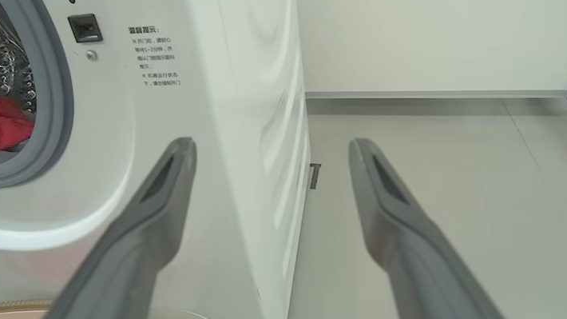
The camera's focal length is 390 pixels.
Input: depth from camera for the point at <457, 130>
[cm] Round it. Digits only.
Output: 85
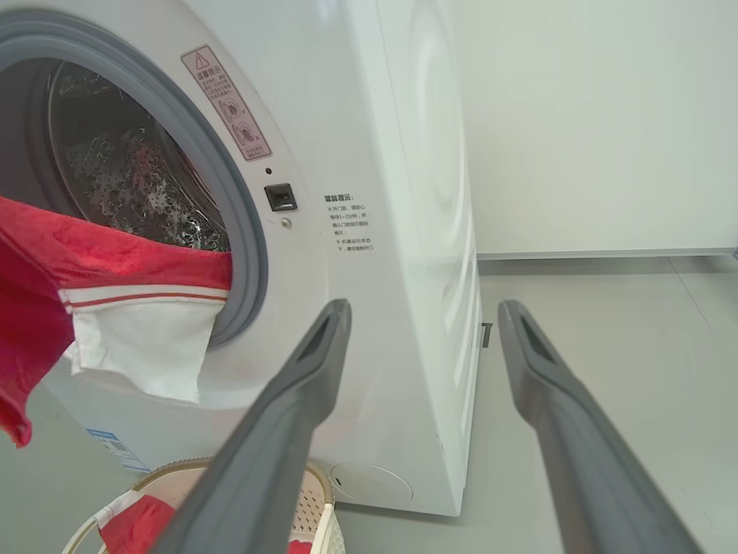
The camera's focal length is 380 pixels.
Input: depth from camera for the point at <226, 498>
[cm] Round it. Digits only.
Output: 6
